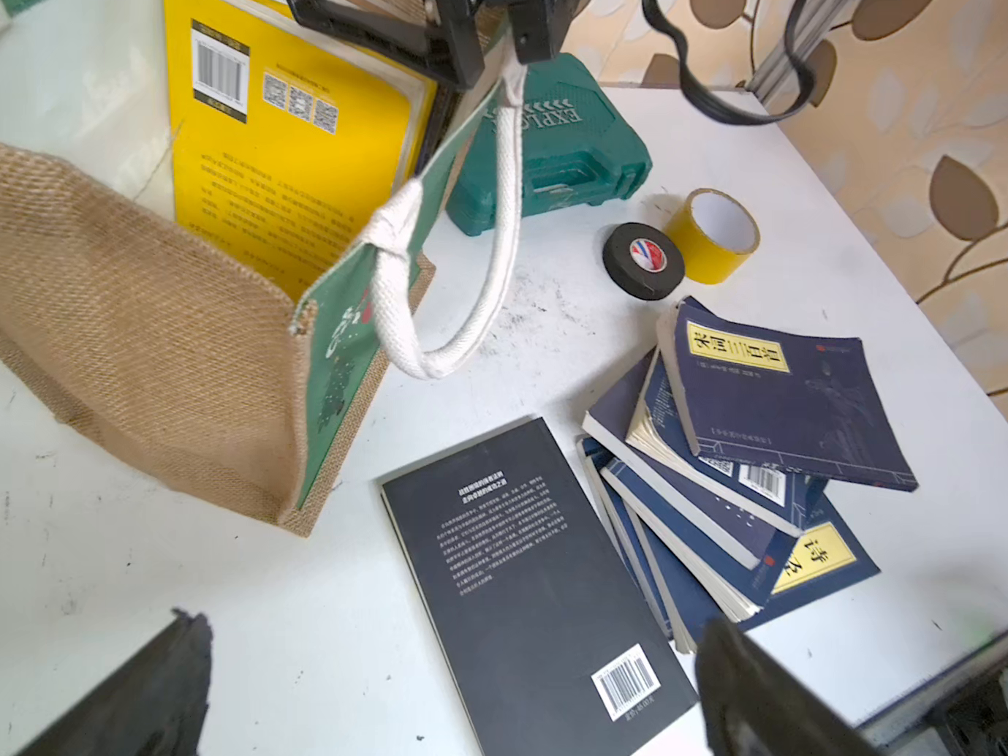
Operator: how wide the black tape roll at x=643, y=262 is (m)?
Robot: about 0.084m
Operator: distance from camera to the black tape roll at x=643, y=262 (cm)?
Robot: about 51.3cm
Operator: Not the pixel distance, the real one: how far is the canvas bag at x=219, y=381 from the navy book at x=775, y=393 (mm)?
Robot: about 408mm
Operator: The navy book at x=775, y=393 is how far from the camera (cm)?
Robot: about 39.6cm
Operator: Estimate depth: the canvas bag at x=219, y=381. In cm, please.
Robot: about 18.1cm
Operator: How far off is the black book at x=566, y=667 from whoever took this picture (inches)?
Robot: about 12.9in
